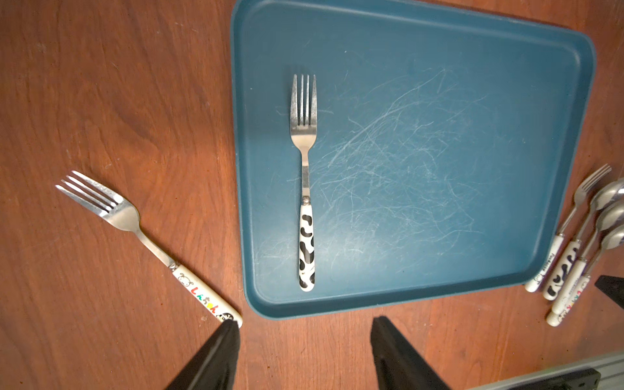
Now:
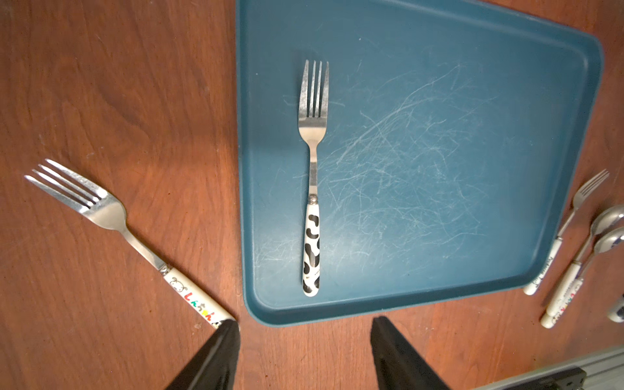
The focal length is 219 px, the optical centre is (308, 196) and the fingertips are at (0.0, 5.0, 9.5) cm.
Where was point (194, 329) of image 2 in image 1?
[201, 321]
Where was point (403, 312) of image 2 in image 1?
[400, 308]
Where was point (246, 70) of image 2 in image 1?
[241, 86]
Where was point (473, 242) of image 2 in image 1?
[468, 239]
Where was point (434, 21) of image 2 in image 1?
[418, 31]
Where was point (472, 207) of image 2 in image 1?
[465, 204]
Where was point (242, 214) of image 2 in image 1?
[241, 215]
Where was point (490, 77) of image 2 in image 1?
[477, 79]
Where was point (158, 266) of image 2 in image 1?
[168, 264]
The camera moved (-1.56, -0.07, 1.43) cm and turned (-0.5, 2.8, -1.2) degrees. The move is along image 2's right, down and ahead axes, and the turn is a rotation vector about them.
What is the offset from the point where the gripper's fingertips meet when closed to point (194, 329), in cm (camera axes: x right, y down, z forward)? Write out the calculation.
Match in image 1: (201, 321)
Lens distortion: small
With the camera's turn undone = (201, 321) rotated by (0.5, -2.8, 1.2) degrees = (185, 319)
Parallax in y = 319 - 329 = -10 px
Pixels from centre = 319 - 196 = 123 px
Depth = (focal length · move down - pixels from centre · move ahead) / parallax = (219 · (-0.07) - 123 · 1.43) / (-10) = (-15.33 - 175.89) / (-10) = -191.22 / (-10) = 19.1 cm
Right of the camera ≈ -10.0 cm
Down from the camera ≈ 10.8 cm
Offset = (right, down, depth) - fingertips = (-10.0, 10.8, 19.1) - (0.0, 5.0, 9.5) = (-10.0, 5.8, 9.6) cm
Between the fingers? no
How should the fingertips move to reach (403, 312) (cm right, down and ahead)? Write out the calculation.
Match in image 1: (400, 308)
Lens distortion: small
With the camera's turn undone = (400, 308) rotated by (0.5, -2.8, 1.2) degrees = (385, 305)
Parallax in x = 385 - 403 = -18 px
Pixels from centre = 385 - 308 = 77 px
Depth = (focal length · move right - pixels from centre · move ahead) / parallax = (219 · (-1.56) - 77 · 1.43) / (-18) = (-341.64 - 110.11) / (-18) = -451.75 / (-18) = 25.1 cm
Right of the camera ≈ 10.9 cm
Down from the camera ≈ 12.5 cm
Offset = (right, down, depth) - fingertips = (10.9, 12.5, 25.1) - (0.0, 5.0, 9.5) = (10.9, 7.5, 15.6) cm
Between the fingers? no
